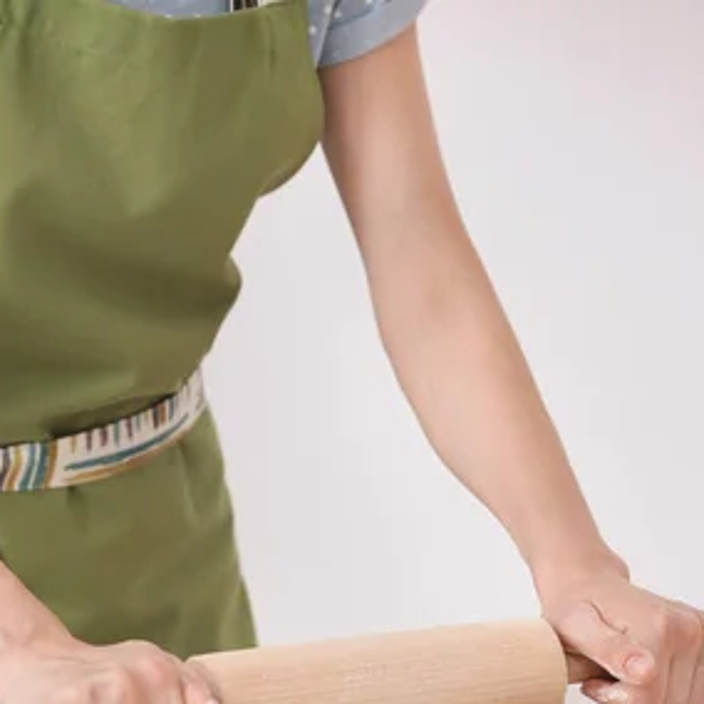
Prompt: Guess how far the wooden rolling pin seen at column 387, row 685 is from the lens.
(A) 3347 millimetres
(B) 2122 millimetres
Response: B

